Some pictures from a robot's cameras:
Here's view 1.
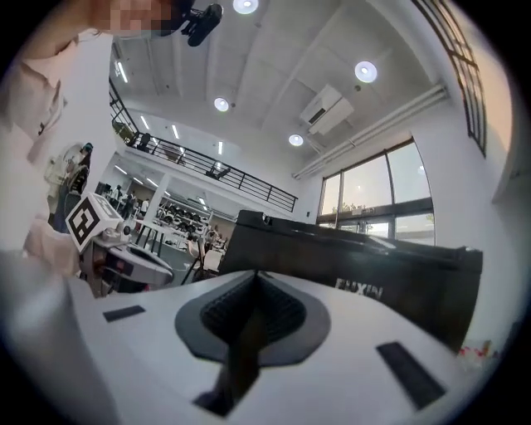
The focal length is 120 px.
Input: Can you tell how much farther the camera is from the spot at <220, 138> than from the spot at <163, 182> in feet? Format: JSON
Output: {"estimate_ft": 4.1}
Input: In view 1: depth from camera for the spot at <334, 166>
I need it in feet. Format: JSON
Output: {"estimate_ft": 13.3}
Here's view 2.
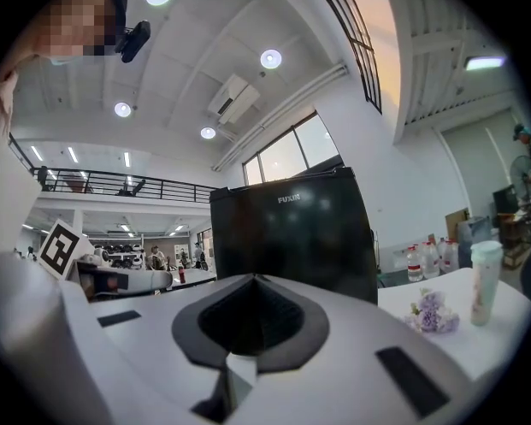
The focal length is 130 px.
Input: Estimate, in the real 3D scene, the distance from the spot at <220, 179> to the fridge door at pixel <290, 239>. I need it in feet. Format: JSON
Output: {"estimate_ft": 20.1}
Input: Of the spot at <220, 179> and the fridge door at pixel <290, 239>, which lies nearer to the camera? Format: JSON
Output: {"estimate": "fridge door at pixel <290, 239>"}
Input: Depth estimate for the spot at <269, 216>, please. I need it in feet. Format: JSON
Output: {"estimate_ft": 1.0}
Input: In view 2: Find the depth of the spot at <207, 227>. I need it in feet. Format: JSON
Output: {"estimate_ft": 21.3}
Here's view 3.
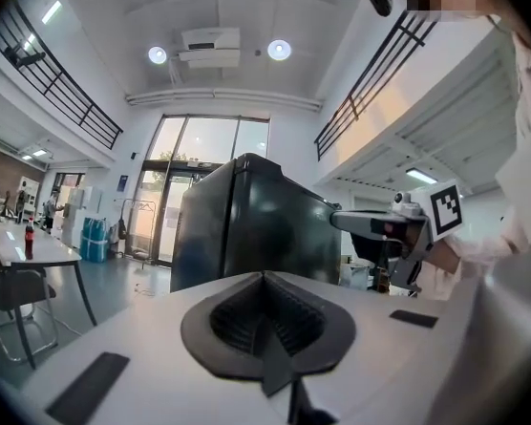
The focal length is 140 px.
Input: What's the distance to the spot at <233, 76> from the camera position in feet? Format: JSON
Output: {"estimate_ft": 11.3}
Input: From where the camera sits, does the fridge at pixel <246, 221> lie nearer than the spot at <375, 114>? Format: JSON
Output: {"estimate": true}
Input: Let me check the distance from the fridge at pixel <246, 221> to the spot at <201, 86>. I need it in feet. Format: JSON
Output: {"estimate_ft": 17.4}
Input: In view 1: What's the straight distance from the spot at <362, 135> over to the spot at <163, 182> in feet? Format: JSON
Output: {"estimate_ft": 21.0}
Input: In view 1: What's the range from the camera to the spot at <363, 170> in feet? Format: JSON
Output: {"estimate_ft": 10.2}
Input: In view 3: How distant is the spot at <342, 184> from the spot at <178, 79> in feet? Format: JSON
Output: {"estimate_ft": 18.8}
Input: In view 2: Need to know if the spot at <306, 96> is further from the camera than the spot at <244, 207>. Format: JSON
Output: {"estimate": true}
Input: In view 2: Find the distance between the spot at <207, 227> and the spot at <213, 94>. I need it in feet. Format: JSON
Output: {"estimate_ft": 19.5}
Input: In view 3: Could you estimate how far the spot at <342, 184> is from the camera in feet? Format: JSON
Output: {"estimate_ft": 11.4}
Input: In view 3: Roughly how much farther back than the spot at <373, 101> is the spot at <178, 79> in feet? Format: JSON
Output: {"estimate_ft": 4.9}
